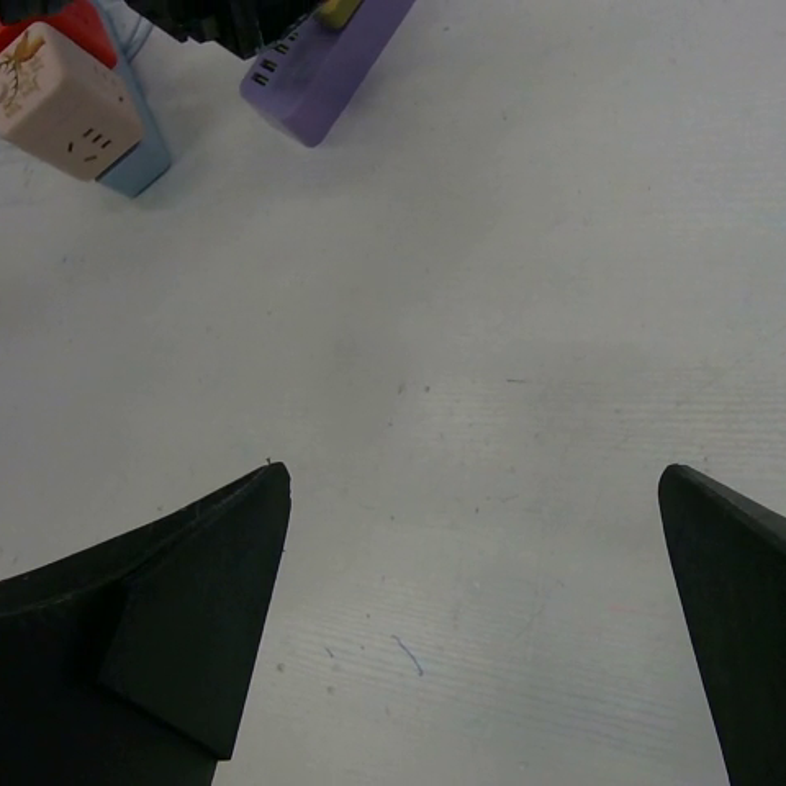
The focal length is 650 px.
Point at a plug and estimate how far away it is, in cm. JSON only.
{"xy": [58, 102], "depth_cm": 35.5}
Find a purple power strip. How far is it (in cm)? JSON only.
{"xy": [305, 81], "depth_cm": 36.0}
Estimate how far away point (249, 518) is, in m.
0.125
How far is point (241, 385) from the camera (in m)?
0.376
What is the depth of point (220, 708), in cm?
11.1
